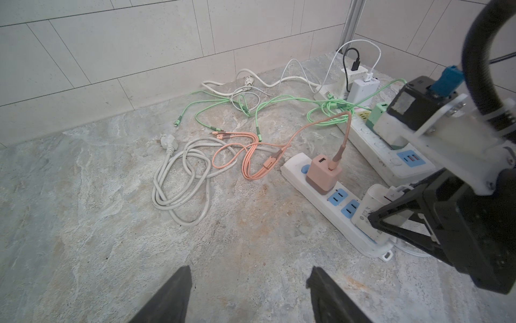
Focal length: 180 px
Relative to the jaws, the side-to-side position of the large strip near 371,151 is 9 inches to the right.
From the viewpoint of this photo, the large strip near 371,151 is 14 inches away.
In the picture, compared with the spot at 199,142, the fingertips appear lower.
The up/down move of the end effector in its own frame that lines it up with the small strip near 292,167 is 2 inches down.
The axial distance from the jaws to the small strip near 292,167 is 9 inches.
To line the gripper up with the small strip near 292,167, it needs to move 3 inches to the right.
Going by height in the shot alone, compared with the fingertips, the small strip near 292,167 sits higher.
